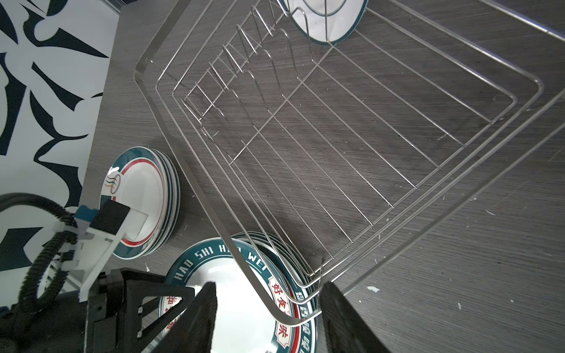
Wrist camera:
**Give the horizontal offset in the image from the fingertips to the plate at (338, 30). Roughly is fine. Answer in a sentence.**
Measured left/right from the fingertips, the plate at (338, 30) sits 9 centimetres right.

**image from the wrist: is it up or down to get on the plate at (338, 30)
Answer in a sentence.**
Judging by the wrist camera, the tool tip reaches alignment with the plate at (338, 30) by moving up.

**tool tip to the dish rack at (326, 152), distance please
Roughly is fine. Answer in a sentence.**
From the end effector fingertips to the dish rack it is 23 centimetres.

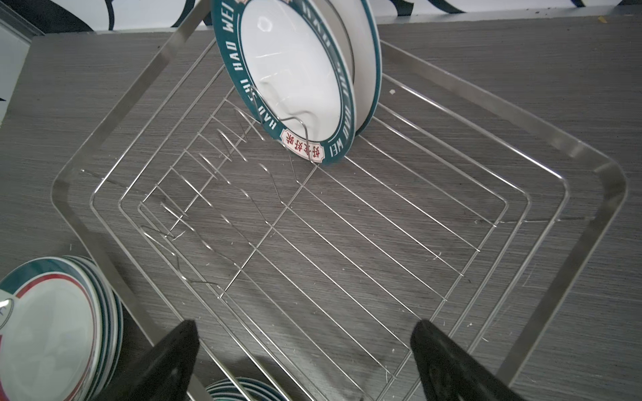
**Give the horizontal offset in the image from the fingertips to the frontmost plate at (271, 65). Roughly is fine. Answer in a sentence.**
Measured left/right from the fingertips, the frontmost plate at (271, 65) sits 3 centimetres left.

**image from the wrist: is it up or down to get on the frontmost plate at (271, 65)
Answer in a sentence.**
Judging by the wrist camera, the tool tip reaches alignment with the frontmost plate at (271, 65) by moving up.

**tool tip to the dish rack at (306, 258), distance please
Roughly is fine. Answer in a sentence.**
From the end effector fingertips to the dish rack it is 19 centimetres.

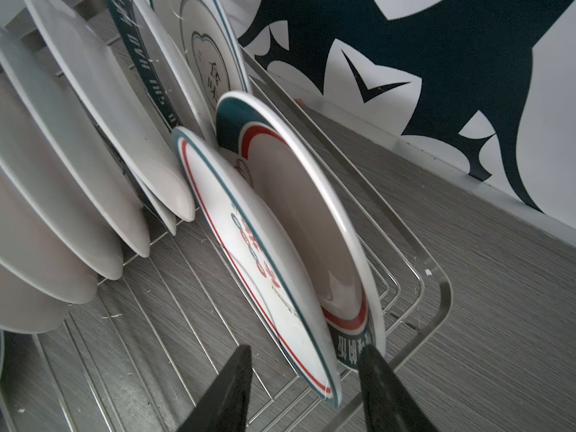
**Give the horizontal offset in the image from the fingertips to the small plate at (83, 56). Roughly is fine. Answer in a sentence.**
Measured left/right from the fingertips, the small plate at (83, 56) sits 13 centimetres left.

**image from the wrist: is it up or down to get on the small plate at (83, 56)
Answer in a sentence.**
Judging by the wrist camera, the tool tip reaches alignment with the small plate at (83, 56) by moving up.

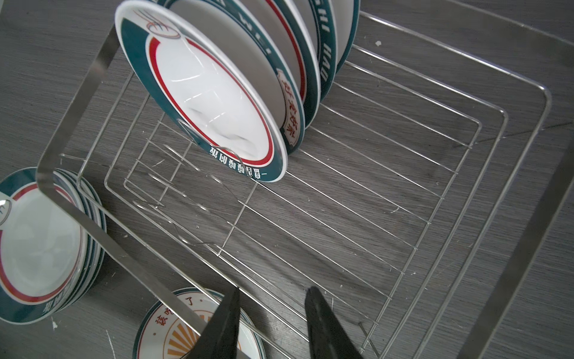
**Give the horizontal offset in the image from the fingertips to the plate at (190, 77). Roughly is fine. Answer in a sentence.**
Measured left/right from the fingertips, the plate at (190, 77) sits 7 centimetres left.

**image from the wrist: is it up or down to get on the plate at (190, 77)
Answer in a sentence.**
Judging by the wrist camera, the tool tip reaches alignment with the plate at (190, 77) by moving up.

